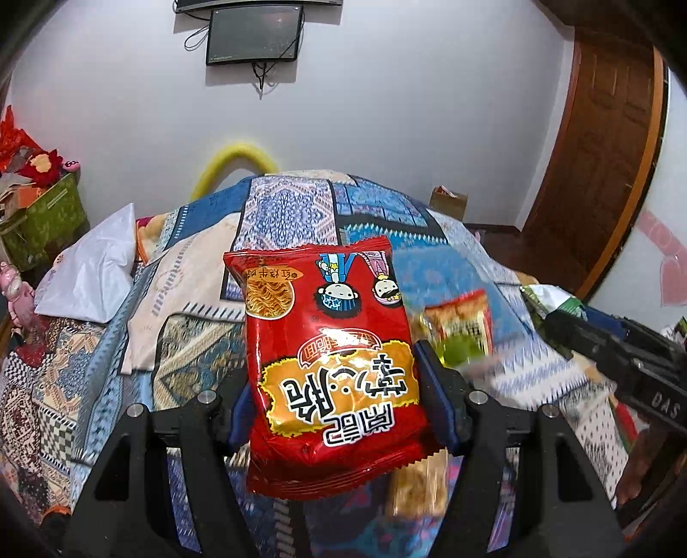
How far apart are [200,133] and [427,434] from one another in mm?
1337

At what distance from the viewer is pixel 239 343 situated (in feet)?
0.942

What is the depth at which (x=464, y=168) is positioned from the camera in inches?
57.15

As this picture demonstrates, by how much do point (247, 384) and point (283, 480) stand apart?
38 millimetres

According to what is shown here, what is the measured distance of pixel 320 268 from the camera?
0.380 feet

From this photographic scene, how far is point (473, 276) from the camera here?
1.309ft

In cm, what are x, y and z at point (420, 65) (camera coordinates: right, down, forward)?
(38.4, -106.9, 96.9)

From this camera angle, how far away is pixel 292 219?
0.436 metres

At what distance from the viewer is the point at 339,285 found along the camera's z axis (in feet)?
0.371

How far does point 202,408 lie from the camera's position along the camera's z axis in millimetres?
65

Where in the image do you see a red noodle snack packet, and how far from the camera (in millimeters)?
[330,365], 91 millimeters

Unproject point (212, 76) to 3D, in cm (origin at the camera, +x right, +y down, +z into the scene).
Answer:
(-58.0, -88.5, 79.9)

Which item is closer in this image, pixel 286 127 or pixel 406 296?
pixel 406 296

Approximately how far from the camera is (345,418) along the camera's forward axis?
80mm

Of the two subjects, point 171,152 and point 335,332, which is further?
point 171,152

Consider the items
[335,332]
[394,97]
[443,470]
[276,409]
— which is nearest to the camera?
[276,409]

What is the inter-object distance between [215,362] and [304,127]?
3.798ft

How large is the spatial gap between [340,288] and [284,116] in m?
1.221
